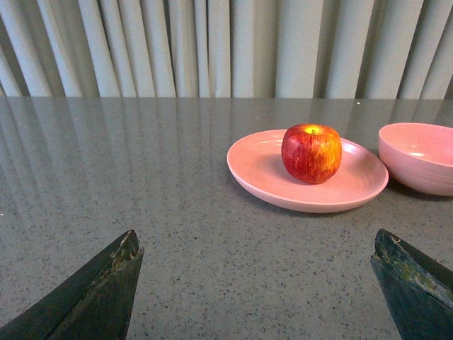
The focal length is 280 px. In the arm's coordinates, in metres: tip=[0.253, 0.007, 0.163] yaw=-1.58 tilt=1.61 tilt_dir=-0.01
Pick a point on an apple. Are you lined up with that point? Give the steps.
Apple: pixel (311, 153)
Where the gripper would land if it went straight down: below the image
Offset right in the image ~ 0.086 m
Offset up in the image ~ 0.207 m
Image right, in the arm's axes = (cos(yaw), sin(yaw)) = (cos(-1.58), sin(-1.58)) = (-0.009, -1.000)
Image up, in the arm's axes = (-sin(yaw), cos(yaw)) = (1.000, -0.009)
Move = offset right * image right + offset up * image up = 0.086 * (-0.009, -1.000) + 0.207 * (1.000, -0.009) = (0.206, -0.088) m
Goal = tip + move = (0.253, 0.007) + (0.206, -0.088) = (0.459, -0.081) m
Length of the move = sqrt(0.206**2 + (-0.088)**2) = 0.224 m
Lined up (within 0.02 m)? 0.224 >= 0.02, so no
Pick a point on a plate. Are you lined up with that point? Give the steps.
Plate: pixel (262, 173)
Where the gripper would land if it went straight down: below the image
Offset right in the image ~ 0.041 m
Offset up in the image ~ 0.245 m
Image right, in the arm's axes = (cos(yaw), sin(yaw)) = (cos(-1.58), sin(-1.58)) = (-0.009, -1.000)
Image up, in the arm's axes = (-sin(yaw), cos(yaw)) = (1.000, -0.009)
Move = offset right * image right + offset up * image up = 0.041 * (-0.009, -1.000) + 0.245 * (1.000, -0.009) = (0.245, -0.043) m
Goal = tip + move = (0.253, 0.007) + (0.245, -0.043) = (0.498, -0.036) m
Length of the move = sqrt(0.245**2 + (-0.043)**2) = 0.249 m
Lined up (within 0.02 m)? 0.249 >= 0.02, so no
